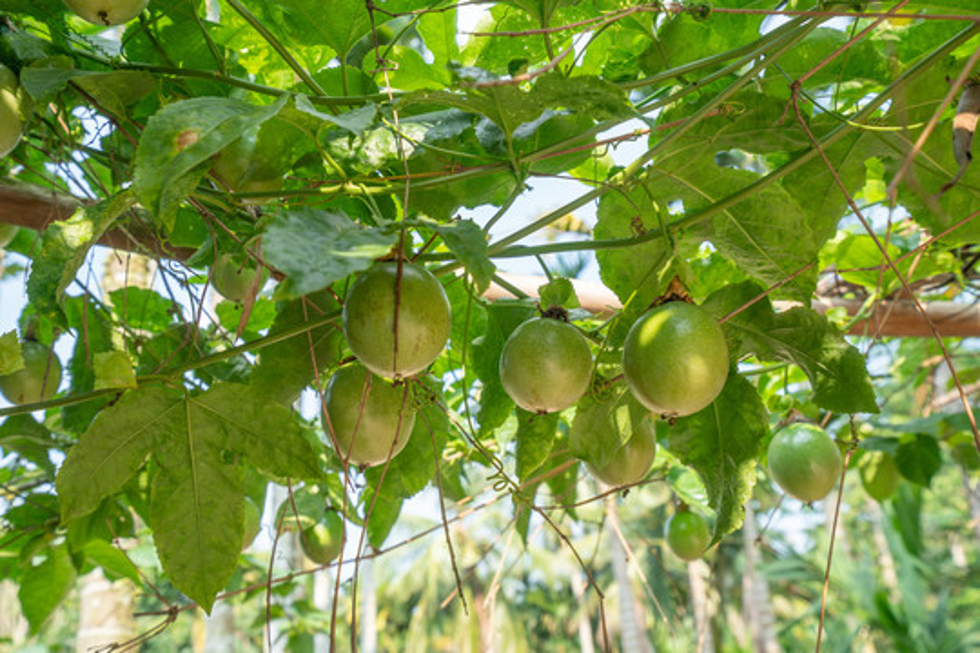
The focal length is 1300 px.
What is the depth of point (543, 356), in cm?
79.4
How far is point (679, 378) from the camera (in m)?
0.744
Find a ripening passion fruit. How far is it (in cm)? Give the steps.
Position in the image: (676, 360)
Endpoints: (674, 416), (677, 302)
Span in the image = √((677 - 674)² + (416 - 302)²) = 114 px
Physical span ≈ 6.6 cm
Distance from the camera = focal length × physical span / span in the image = 1300 × 6.6 / 114 = 75.3 cm
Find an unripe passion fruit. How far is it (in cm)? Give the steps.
Position in the image: (411, 320)
Endpoints: (396, 263), (398, 376)
Span in the image = √((398 - 396)² + (376 - 263)²) = 113 px
Physical span ≈ 6.2 cm
Distance from the camera = focal length × physical span / span in the image = 1300 × 6.2 / 113 = 71.3 cm
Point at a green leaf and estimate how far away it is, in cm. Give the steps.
Position in the image: (196, 508)
Endpoints: (189, 407), (205, 612)
Span in the image = √((205 - 189)² + (612 - 407)²) = 206 px
Physical span ≈ 13.0 cm
Distance from the camera = focal length × physical span / span in the image = 1300 × 13.0 / 206 = 82.0 cm
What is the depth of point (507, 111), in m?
0.758
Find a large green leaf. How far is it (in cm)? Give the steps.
Position in the image: (725, 448)
Endpoints: (717, 539), (732, 374)
Span in the image = √((732 - 717)² + (539 - 374)²) = 166 px
Physical span ≈ 10.9 cm
Distance from the camera = focal length × physical span / span in the image = 1300 × 10.9 / 166 = 85.4 cm
